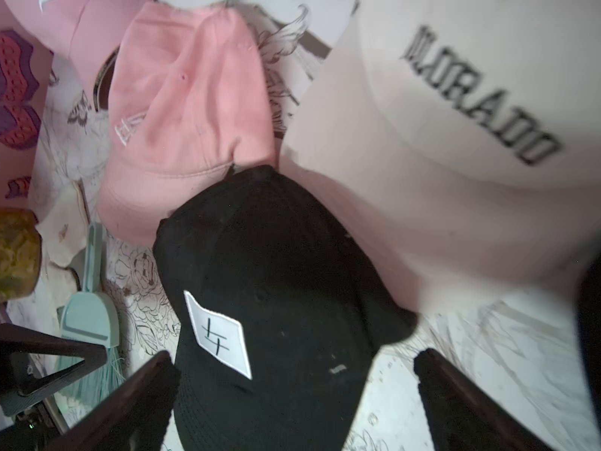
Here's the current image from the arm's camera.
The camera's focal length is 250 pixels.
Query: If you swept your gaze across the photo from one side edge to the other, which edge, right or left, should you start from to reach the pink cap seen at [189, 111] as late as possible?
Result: right
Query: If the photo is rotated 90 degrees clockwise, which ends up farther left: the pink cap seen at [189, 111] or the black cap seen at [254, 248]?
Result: the black cap
